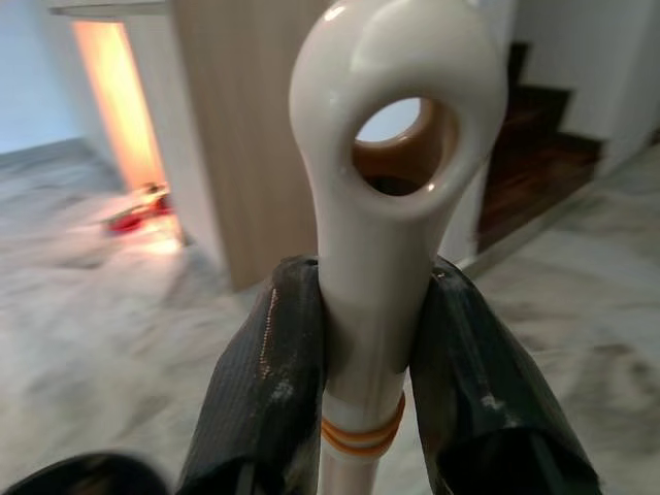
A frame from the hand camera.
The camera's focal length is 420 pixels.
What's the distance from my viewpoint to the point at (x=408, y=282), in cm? 7.2cm
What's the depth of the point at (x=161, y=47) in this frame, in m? 1.005m
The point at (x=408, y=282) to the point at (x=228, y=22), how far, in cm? 104.4cm
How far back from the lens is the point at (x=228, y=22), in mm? 949mm
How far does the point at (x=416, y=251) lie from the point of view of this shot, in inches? 2.7in
